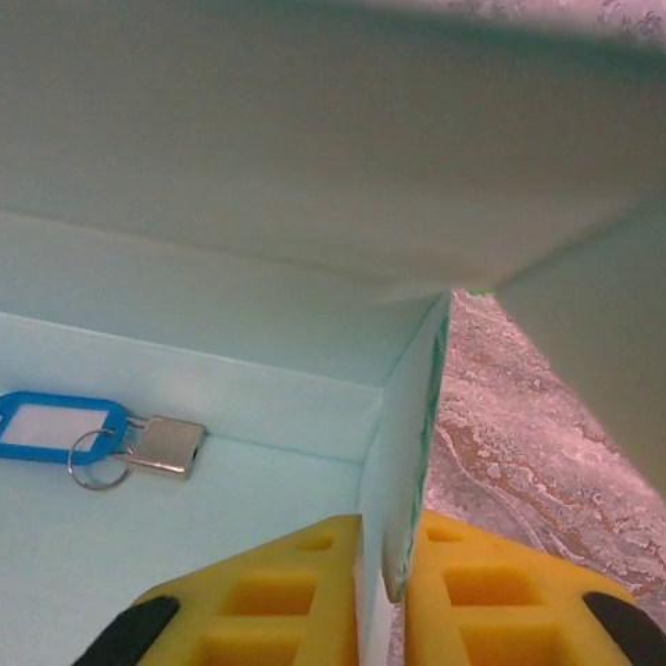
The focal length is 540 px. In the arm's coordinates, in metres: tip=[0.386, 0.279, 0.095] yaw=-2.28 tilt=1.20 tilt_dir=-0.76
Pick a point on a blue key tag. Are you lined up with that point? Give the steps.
Blue key tag: pixel (47, 426)
Going straight down, the gripper lands at: (348, 646)
Gap right in the picture ≈ -0.096 m
Gap up in the picture ≈ 0.056 m
Picture right, in the arm's axes = (cos(yaw), sin(yaw)) = (cos(-2.28), sin(-2.28)) = (-0.651, -0.759)
Picture up, in the arm's axes = (-sin(yaw), cos(yaw)) = (0.759, -0.651)
Move = gap right × picture right + gap up × picture up = -0.096 × (-0.651, -0.759) + 0.056 × (0.759, -0.651) = (0.105, 0.036) m
Goal = tip + move = (0.386, 0.279) + (0.105, 0.036) = (0.491, 0.315) m
Length of the move = √(0.105² + 0.036²) = 0.111 m
Lined up (within 0.02 m)? 0.111 ≥ 0.02, so no
